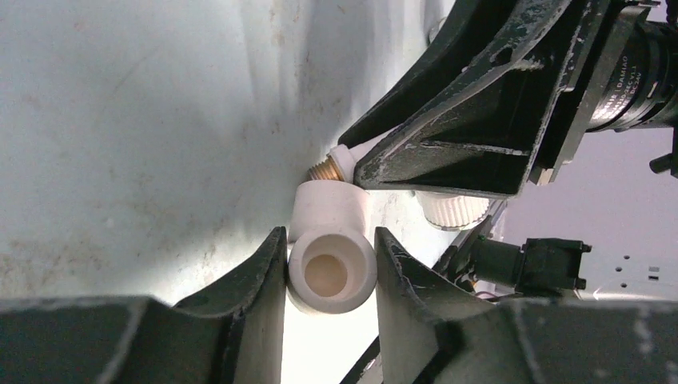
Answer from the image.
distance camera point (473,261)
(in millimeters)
approx. 493 mm
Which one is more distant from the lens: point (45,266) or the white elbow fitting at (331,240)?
the white elbow fitting at (331,240)
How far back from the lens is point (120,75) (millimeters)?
approx. 100 mm
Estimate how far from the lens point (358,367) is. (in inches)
approx. 10.5 in
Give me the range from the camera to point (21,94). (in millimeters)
approx. 83 mm
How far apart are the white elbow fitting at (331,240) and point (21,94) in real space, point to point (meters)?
approx. 0.099 m
